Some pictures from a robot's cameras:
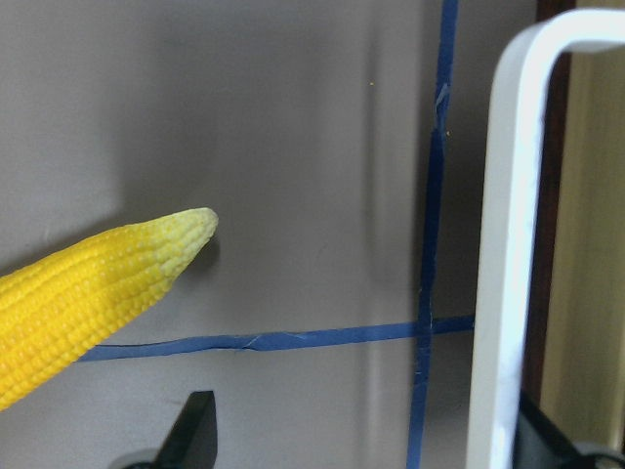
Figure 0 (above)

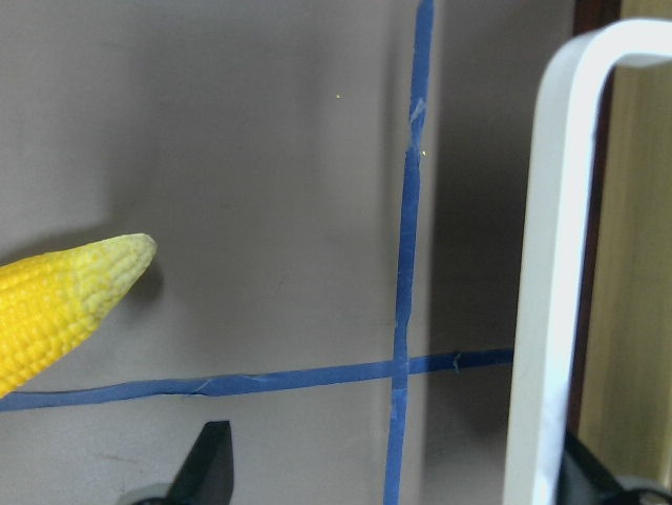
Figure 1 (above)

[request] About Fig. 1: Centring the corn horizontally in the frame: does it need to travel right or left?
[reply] right
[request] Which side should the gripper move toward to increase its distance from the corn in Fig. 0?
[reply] right
